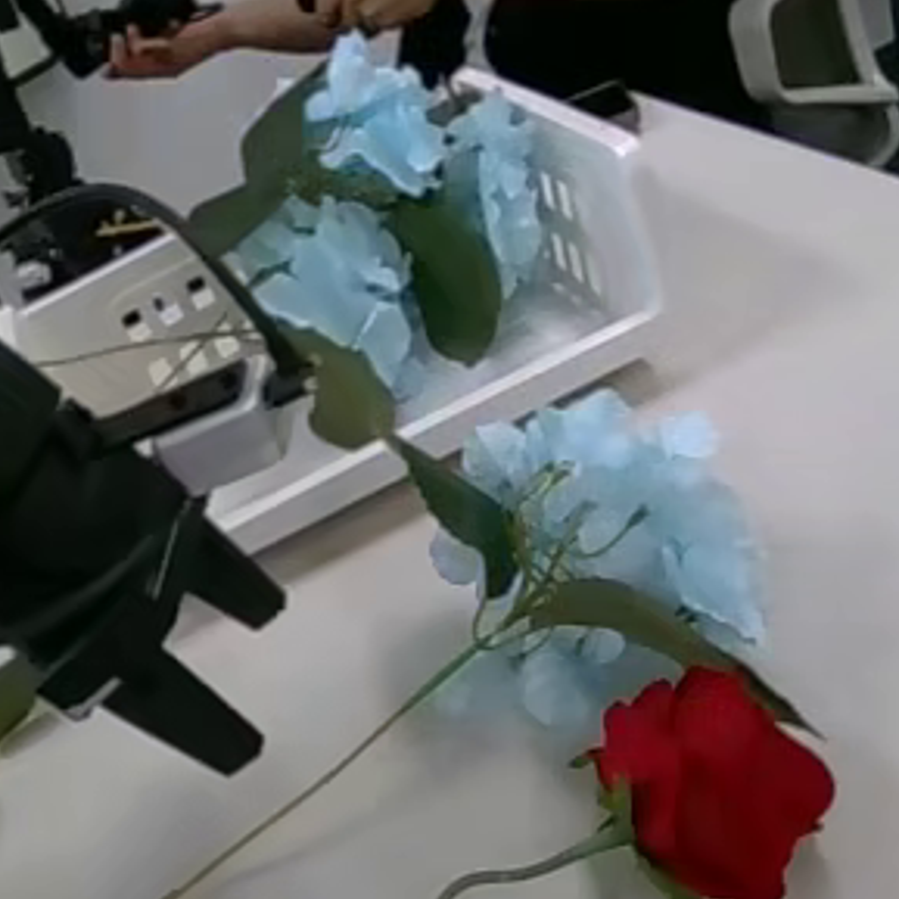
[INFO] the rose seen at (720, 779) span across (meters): 0.073
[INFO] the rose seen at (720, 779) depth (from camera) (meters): 0.373
